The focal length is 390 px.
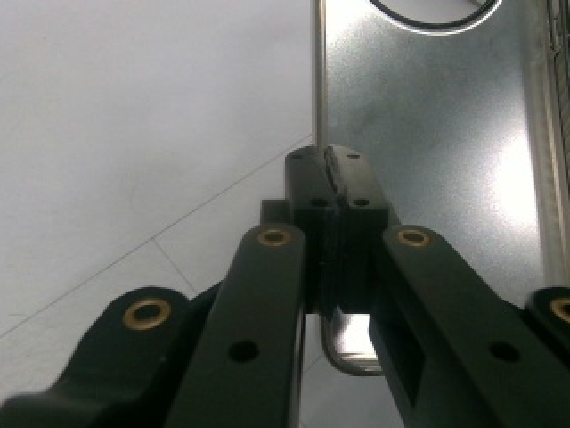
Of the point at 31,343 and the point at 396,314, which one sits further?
the point at 31,343

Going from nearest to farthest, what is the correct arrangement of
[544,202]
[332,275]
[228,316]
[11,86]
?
1. [228,316]
2. [332,275]
3. [544,202]
4. [11,86]

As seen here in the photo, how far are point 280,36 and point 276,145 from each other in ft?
0.318

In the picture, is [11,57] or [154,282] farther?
[11,57]

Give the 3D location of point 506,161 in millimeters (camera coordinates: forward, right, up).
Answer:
(109, 64, 15)

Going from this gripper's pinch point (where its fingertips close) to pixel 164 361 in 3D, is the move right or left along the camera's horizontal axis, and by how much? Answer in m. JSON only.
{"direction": "left", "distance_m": 0.024}

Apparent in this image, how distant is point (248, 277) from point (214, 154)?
162 mm

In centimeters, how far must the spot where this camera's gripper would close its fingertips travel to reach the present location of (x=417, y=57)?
5.7

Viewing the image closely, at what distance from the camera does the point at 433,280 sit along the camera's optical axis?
61 mm

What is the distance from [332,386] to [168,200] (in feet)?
0.387

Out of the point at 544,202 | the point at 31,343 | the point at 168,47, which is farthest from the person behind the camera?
the point at 168,47

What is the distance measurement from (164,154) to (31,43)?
12.0 centimetres

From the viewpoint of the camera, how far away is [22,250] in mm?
178

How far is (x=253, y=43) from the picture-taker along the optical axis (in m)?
0.263

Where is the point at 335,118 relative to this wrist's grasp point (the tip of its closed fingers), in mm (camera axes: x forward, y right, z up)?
(12, 8, 25)

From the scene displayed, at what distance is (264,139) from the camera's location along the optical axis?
0.223m

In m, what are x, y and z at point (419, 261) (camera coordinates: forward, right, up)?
(0.066, 0.023, -0.008)

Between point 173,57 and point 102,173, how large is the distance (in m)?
0.094

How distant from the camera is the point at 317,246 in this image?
8.1 cm

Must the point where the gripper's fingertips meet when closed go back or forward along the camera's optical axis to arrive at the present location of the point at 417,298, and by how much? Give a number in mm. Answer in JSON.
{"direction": "back", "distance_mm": 50}

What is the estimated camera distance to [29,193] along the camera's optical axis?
192 millimetres

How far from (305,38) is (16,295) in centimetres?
23.0

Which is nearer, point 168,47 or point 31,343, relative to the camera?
point 31,343

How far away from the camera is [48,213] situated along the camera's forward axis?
0.617 feet

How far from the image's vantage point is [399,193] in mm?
116

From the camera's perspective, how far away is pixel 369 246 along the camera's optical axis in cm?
7.8

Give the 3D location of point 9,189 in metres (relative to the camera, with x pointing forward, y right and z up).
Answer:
(0.192, -0.135, 0.012)
